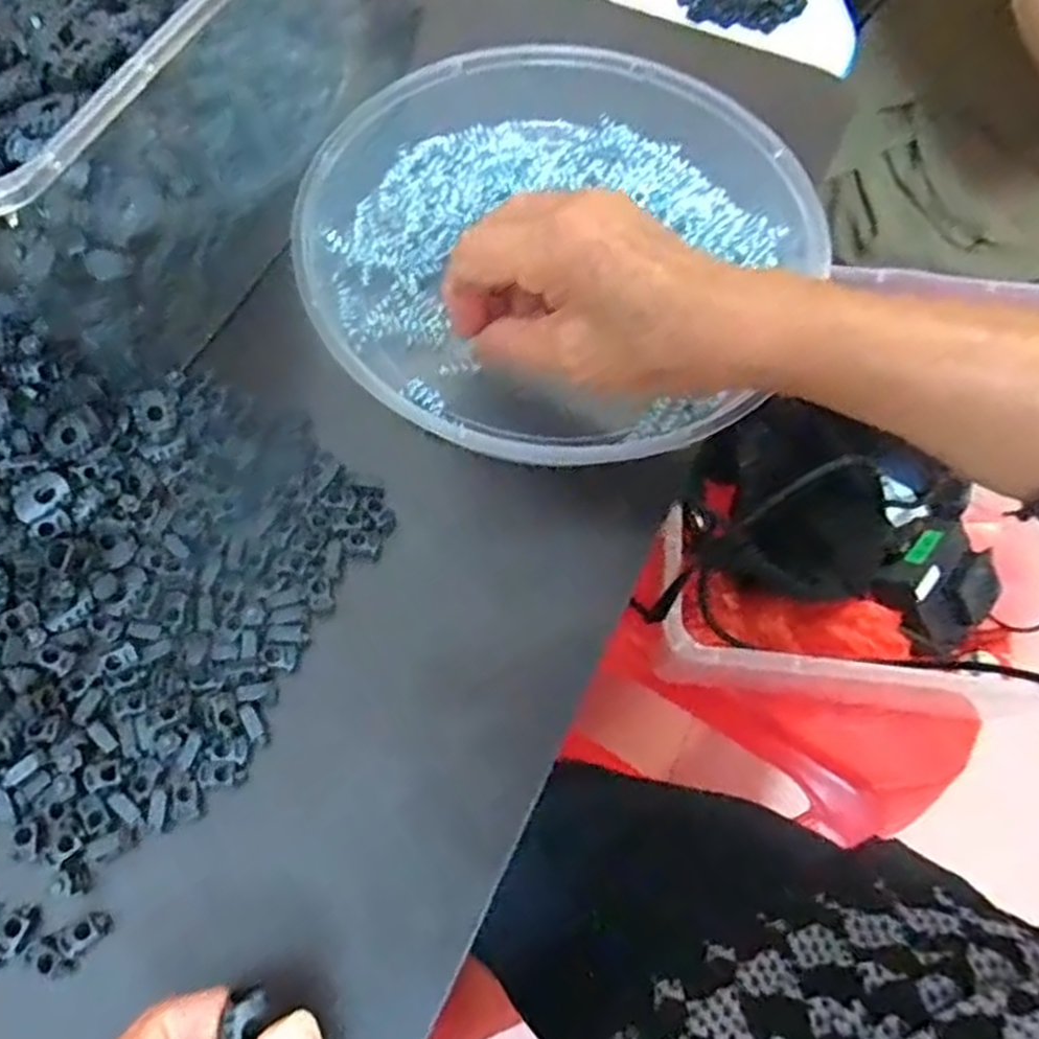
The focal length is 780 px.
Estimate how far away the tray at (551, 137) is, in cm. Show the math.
Opposite edges: (290, 256), (831, 256)
True size ≈ 25.3 cm
Size in the image = 831 - 290 = 541 px
Distance from the camera = focal length * true size / size in the image = 780 * 25.3 / 541 = 36.5 cm
